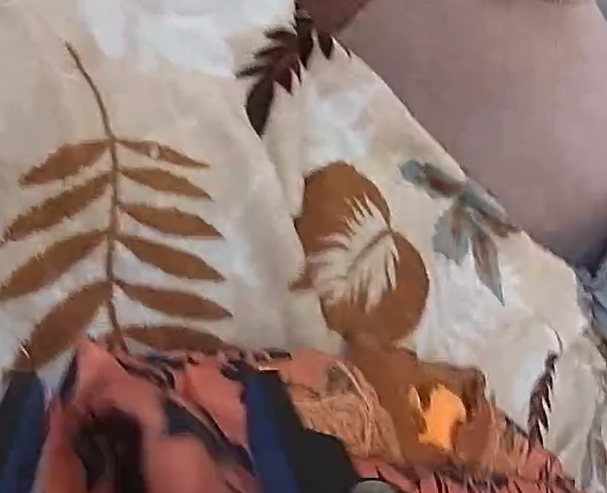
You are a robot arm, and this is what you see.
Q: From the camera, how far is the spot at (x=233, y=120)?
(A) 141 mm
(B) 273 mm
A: B
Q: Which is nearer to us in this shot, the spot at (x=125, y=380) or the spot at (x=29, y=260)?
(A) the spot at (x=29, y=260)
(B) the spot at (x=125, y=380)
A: B
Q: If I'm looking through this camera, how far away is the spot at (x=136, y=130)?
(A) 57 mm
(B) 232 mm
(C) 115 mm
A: B
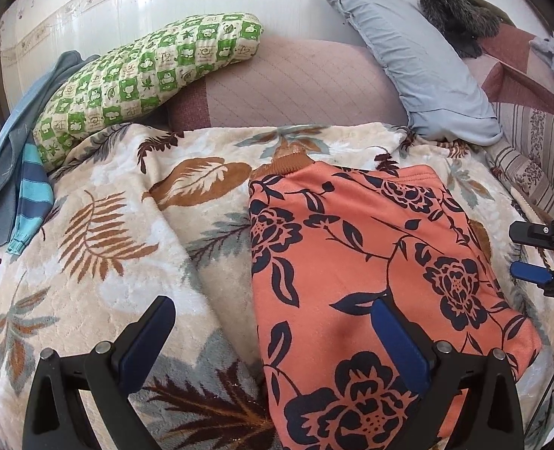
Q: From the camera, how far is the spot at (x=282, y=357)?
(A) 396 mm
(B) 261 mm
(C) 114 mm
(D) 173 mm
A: C
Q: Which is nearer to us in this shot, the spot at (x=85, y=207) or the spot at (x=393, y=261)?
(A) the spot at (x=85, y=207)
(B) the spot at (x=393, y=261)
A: B
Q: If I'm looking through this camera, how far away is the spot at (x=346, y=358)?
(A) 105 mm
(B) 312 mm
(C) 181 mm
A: A
